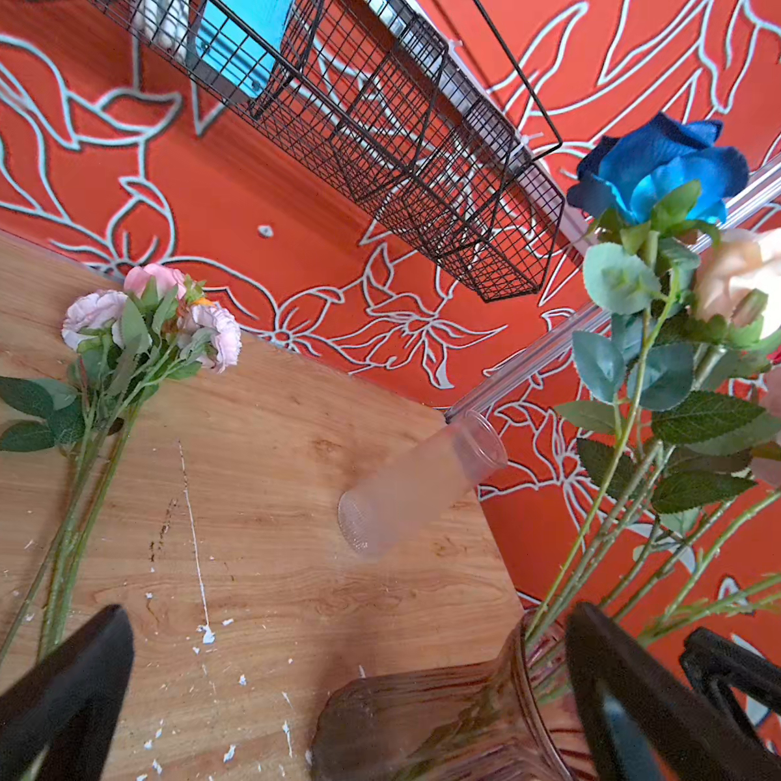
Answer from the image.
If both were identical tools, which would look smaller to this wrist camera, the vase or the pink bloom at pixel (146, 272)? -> the pink bloom
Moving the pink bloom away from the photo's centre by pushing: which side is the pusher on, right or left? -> right
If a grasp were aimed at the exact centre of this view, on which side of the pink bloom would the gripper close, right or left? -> right
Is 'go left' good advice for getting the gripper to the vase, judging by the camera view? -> no
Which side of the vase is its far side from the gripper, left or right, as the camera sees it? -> right
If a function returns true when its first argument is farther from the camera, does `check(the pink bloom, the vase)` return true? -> yes
